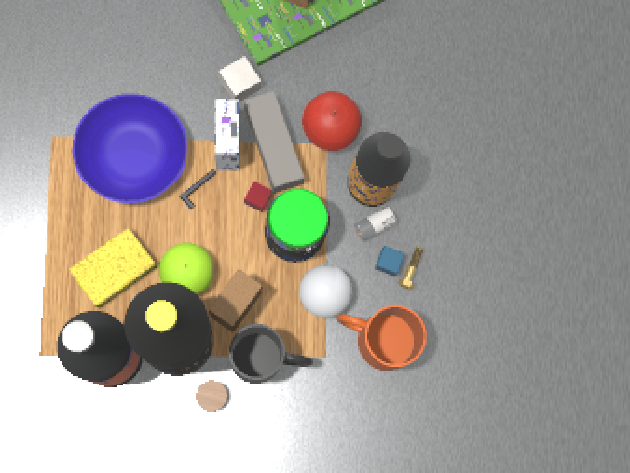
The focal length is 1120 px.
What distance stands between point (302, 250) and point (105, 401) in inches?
12.25

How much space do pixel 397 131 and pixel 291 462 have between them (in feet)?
1.499

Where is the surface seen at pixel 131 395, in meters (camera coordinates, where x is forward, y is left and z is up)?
(1.422, 0.228, -0.198)

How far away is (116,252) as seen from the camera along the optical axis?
4.662 feet

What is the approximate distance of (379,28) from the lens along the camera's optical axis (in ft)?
5.011

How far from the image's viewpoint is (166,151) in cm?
147.1

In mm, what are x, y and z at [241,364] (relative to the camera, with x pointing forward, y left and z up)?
(1432, 93, -161)

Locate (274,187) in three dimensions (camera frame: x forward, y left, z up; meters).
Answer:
(1.438, 0.051, 0.063)

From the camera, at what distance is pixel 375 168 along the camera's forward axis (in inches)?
52.43

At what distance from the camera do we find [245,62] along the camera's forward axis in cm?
146.6

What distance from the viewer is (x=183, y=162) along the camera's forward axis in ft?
4.722

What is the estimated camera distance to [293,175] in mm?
1441

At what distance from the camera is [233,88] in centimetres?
145.8

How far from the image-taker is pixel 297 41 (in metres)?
1.500

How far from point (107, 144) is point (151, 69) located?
117mm
